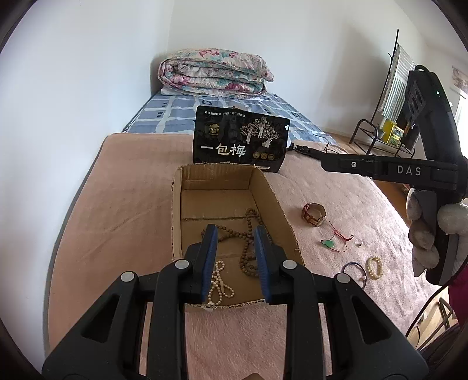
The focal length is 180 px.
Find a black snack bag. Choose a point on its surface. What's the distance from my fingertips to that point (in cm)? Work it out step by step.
Where the fingertips would meet: at (234, 231), depth ≈ 13.1 cm
Black snack bag: at (239, 143), depth ≈ 43.9 cm
Forward = object depth − fingertip depth = 43.9 − 13.1 = 30.8 cm
Right of the fingertips ≈ 1.3 cm
Down from the fingertips ≈ -13.6 cm
Total distance = √(forward² + right² + down²) = √(30.8² + 1.3² + (-13.6)²) = 33.7 cm
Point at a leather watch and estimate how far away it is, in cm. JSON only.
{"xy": [313, 213], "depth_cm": 38.5}
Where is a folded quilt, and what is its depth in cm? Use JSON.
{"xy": [213, 73], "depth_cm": 96.8}
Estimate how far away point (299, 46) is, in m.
1.26
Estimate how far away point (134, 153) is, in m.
0.45
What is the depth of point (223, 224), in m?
0.33
